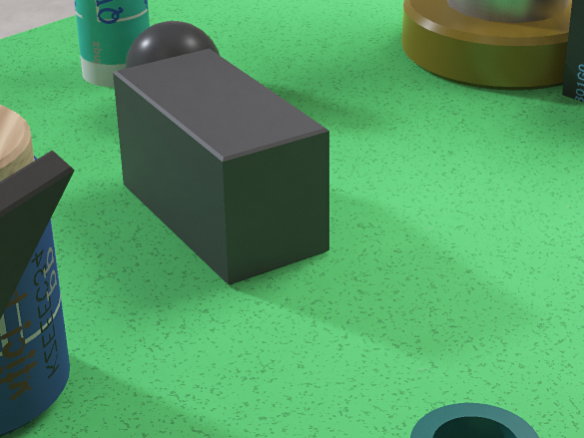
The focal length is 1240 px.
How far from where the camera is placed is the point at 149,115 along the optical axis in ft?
1.981

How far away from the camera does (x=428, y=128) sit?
2.363 feet

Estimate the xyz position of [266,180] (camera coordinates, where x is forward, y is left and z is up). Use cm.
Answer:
(56.3, 1.2, 1.8)

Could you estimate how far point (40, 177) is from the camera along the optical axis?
0.312 m

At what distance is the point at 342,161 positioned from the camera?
686 millimetres

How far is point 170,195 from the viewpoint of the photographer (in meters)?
0.609

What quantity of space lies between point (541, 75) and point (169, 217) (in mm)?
269

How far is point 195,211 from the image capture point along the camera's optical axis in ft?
1.927

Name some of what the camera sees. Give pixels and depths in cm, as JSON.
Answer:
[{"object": "block", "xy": [224, 163], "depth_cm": 54.6}]

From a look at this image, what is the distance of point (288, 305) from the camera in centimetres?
56.5

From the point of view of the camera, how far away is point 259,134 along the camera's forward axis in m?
0.565

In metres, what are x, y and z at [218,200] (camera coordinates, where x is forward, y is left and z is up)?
(0.561, 0.033, 0.009)
